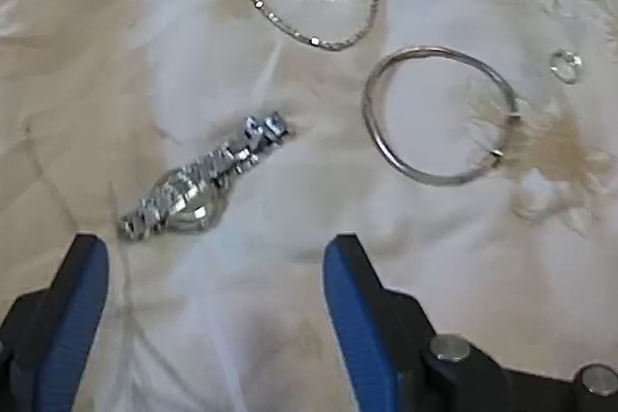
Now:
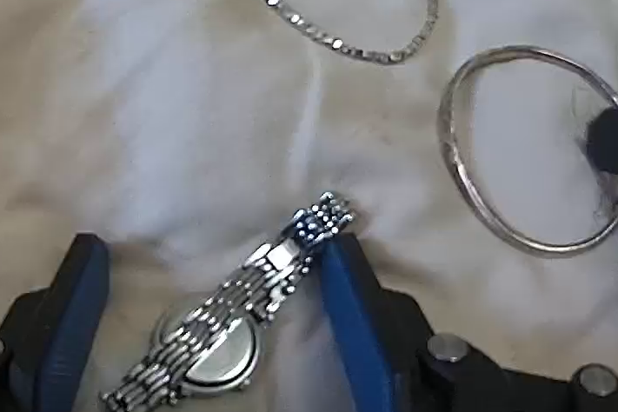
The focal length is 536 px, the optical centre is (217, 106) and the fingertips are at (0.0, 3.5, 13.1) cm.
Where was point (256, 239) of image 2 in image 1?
[223, 138]
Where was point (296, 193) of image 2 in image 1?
[252, 113]
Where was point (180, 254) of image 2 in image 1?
[176, 141]
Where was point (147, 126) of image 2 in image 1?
[165, 62]
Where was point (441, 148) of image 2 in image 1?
[361, 105]
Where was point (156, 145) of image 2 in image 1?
[169, 74]
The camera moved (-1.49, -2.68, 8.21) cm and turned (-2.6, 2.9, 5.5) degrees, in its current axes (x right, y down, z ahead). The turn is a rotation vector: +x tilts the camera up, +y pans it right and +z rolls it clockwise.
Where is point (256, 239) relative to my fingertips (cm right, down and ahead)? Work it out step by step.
Same point in image 1: (223, 138)
Lens distortion: small
Without the rotation = (223, 138) rotated by (2.6, -2.9, -5.5) degrees = (198, 114)
Parallax in y = 114 − 239 = -125 px
Pixels from centre = 114 − 106 = 8 px
Depth = (focal length × move down − pixels from centre × move ahead) ÷ parallax = (536 × (-2.68) − 8 × 8.21) ÷ (-125) = (-1436.48 − 65.68) ÷ (-125) = -1502.16 ÷ (-125) = 12.0 cm
Right of the camera = (x − centre x) × depth ÷ focal length = (256 − 217) × 12.0 ÷ 536 = 0.9 cm
Down from the camera = (y − centre y) × depth ÷ focal length = (239 − 106) × 12.0 ÷ 536 = 3.0 cm
From the fingertips = (right, down, depth) − fingertips = (0.9, 3.0, 12.0) − (0.0, 3.5, 13.1) = (0.9, -0.5, -1.1) cm
Would the fingertips close on that exact spot? yes
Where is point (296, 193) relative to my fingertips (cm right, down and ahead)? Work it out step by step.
Same point in image 1: (252, 113)
Lens distortion: small
Without the rotation = (252, 113) rotated by (2.6, -2.9, -5.5) degrees = (224, 87)
Parallax in y = 87 − 193 = -106 px
Pixels from centre = 87 − 106 = -19 px
Depth = (focal length × move down − pixels from centre × move ahead) ÷ parallax = (536 × (-2.68) − (-19) × 8.21) ÷ (-106) = (-1436.48 − (-155.99)) ÷ (-106) = -1280.49 ÷ (-106) = 12.1 cm
Right of the camera = (x − centre x) × depth ÷ focal length = (296 − 217) × 12.1 ÷ 536 = 1.8 cm
Down from the camera = (y − centre y) × depth ÷ focal length = (193 − 106) × 12.1 ÷ 536 = 2.0 cm
From the fingertips = (right, down, depth) − fingertips = (1.8, 2.0, 12.1) − (0.0, 3.5, 13.1) = (1.8, -1.5, -1.0) cm
Would the fingertips close on that exact spot? maybe
